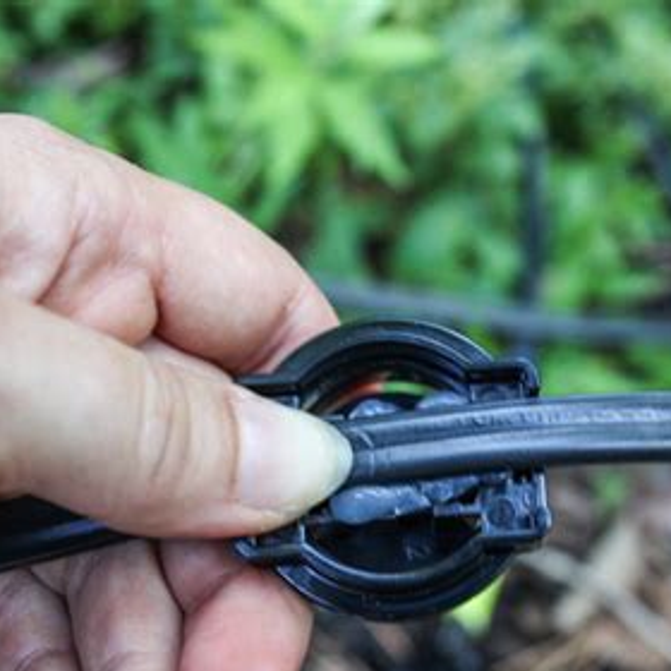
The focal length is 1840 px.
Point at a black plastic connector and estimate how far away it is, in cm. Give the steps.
Location: (403, 516)
Edges: (401, 322), (403, 617)
Size in the image = √((403 − 401)² + (617 − 322)²) = 295 px
True size ≈ 4.1 cm
Depth = focal length × true size / size in the image = 1840 × 4.1 / 295 = 25.6 cm
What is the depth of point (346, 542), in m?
0.26
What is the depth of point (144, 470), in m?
0.24
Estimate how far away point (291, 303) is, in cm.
29.1
